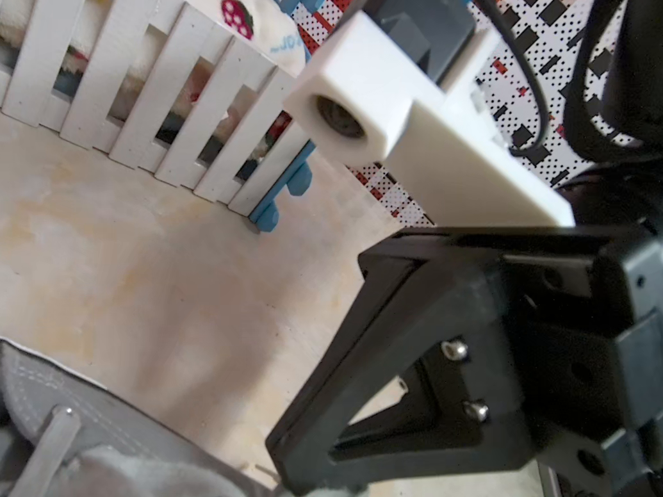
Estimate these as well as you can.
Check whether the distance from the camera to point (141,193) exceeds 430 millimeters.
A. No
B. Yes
A
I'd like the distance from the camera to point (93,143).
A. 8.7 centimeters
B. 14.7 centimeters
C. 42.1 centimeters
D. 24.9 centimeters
D
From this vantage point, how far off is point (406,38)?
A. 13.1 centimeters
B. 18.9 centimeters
A
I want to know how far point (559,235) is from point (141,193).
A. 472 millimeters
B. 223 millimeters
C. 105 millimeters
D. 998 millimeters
B
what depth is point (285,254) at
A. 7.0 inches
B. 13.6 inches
B
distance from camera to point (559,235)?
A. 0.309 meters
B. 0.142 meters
B
